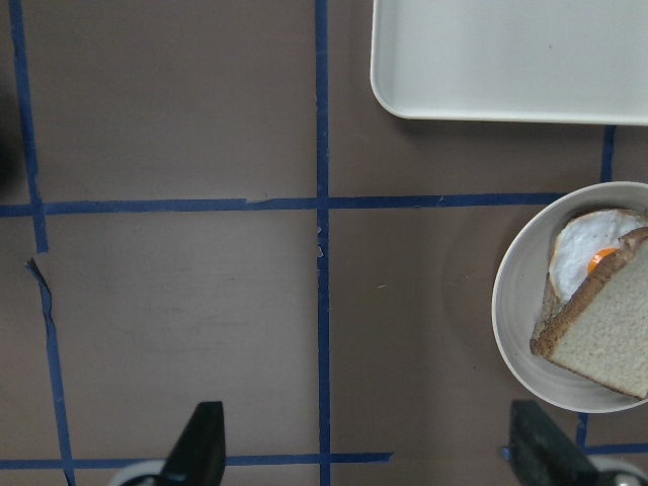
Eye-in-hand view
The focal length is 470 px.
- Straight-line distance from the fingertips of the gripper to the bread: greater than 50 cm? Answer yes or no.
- No
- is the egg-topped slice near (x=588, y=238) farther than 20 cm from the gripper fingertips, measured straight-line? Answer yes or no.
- Yes
